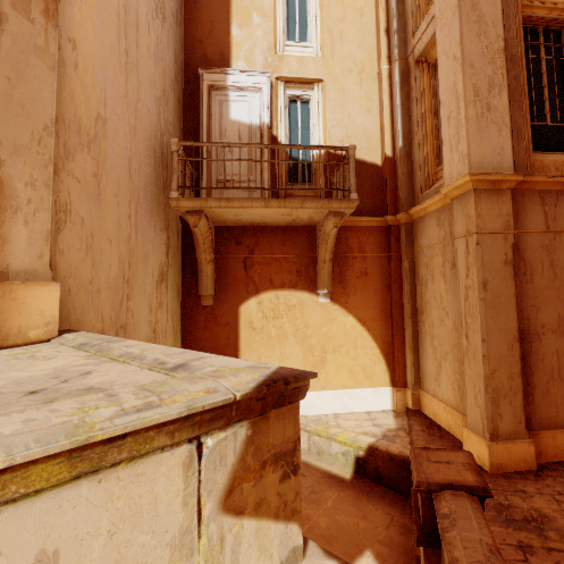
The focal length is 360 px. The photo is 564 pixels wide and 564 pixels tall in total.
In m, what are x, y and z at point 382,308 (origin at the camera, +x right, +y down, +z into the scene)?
(2.52, 0.63, 8.85)

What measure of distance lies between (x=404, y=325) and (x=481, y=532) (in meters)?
6.47

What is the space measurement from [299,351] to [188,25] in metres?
8.44

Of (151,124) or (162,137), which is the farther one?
(162,137)

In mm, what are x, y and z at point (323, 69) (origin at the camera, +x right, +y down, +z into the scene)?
(1099, -5488, 8969)

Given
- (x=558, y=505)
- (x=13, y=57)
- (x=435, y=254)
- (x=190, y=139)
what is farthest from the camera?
(x=190, y=139)

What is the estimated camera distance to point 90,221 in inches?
191

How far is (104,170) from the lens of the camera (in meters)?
5.20

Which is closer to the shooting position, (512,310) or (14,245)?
(14,245)

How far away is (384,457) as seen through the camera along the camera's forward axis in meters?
6.51

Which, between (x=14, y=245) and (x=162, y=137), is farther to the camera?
(x=162, y=137)

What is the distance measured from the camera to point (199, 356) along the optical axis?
87.0 inches

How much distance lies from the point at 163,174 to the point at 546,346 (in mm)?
7703

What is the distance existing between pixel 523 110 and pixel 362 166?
3.82 meters

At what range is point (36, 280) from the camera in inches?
147

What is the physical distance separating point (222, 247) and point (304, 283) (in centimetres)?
211

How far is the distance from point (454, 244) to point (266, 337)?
4633 mm

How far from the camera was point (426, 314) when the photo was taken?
7925 mm

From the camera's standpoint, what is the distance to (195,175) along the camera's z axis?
8602mm

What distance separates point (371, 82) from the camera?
9.03 meters

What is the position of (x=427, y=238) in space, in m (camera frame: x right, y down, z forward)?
(3.22, -0.96, 7.71)

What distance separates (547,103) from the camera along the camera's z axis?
6.26 metres

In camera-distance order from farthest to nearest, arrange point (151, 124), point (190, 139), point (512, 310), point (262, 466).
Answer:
point (190, 139), point (151, 124), point (512, 310), point (262, 466)
